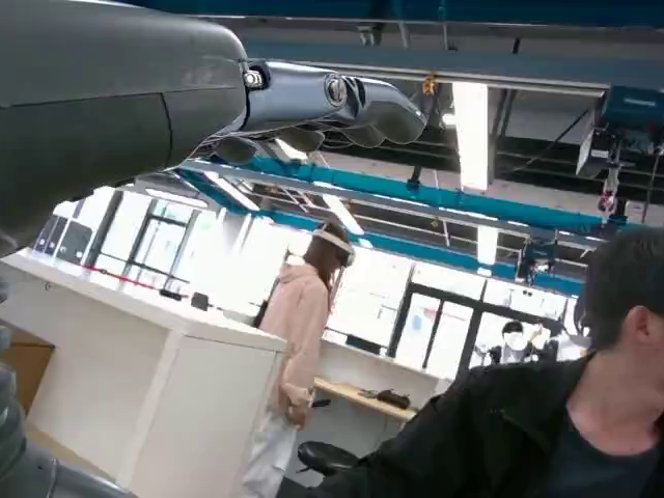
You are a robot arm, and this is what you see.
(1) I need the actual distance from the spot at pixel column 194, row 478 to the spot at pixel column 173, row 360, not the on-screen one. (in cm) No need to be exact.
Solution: About 15 cm
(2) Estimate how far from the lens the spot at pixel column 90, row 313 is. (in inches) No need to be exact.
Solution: About 26 in
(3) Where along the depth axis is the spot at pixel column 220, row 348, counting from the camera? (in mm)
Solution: About 433 mm
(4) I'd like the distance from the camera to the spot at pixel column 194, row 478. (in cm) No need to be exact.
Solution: About 44 cm
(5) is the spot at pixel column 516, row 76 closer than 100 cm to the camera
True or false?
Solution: False
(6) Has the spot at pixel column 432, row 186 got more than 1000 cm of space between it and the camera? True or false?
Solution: False
